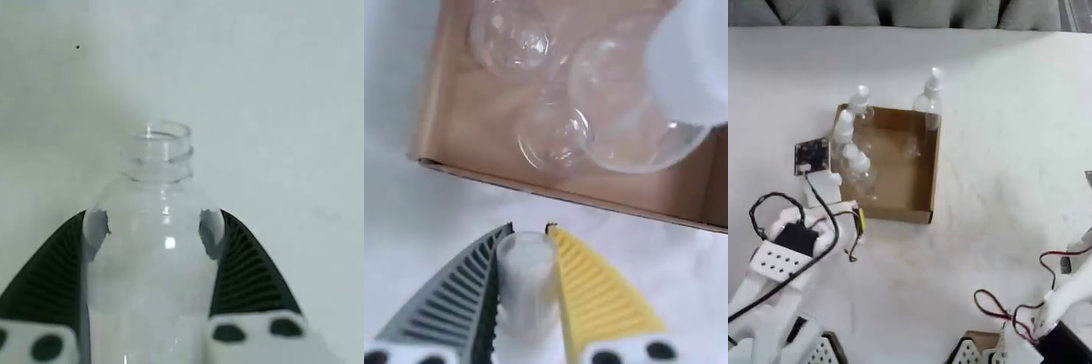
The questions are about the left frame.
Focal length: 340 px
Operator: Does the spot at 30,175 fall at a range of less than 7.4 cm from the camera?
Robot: no
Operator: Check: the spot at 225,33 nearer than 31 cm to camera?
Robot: yes
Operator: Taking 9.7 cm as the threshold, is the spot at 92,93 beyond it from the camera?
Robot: yes
